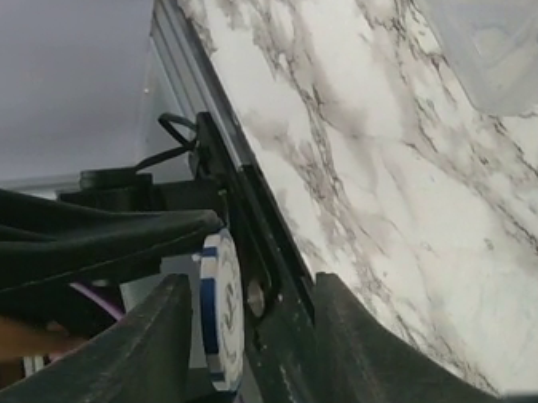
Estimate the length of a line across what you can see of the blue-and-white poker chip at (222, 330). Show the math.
Physical span ≈ 3.6 cm
Endpoints: (217, 234), (226, 391)
Span in pixels = √((226 - 217)² + (391 - 234)²) = 157 px
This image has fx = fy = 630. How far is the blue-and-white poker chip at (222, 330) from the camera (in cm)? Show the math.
Depth = focal length · physical span / span in pixels = 630 · 3.6 / 157 = 14.4 cm
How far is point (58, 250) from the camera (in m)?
0.134
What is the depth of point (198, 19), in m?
0.584
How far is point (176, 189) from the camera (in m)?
0.516
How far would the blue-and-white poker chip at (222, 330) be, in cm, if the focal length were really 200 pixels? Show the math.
Depth = focal length · physical span / span in pixels = 200 · 3.6 / 157 = 4.6 cm
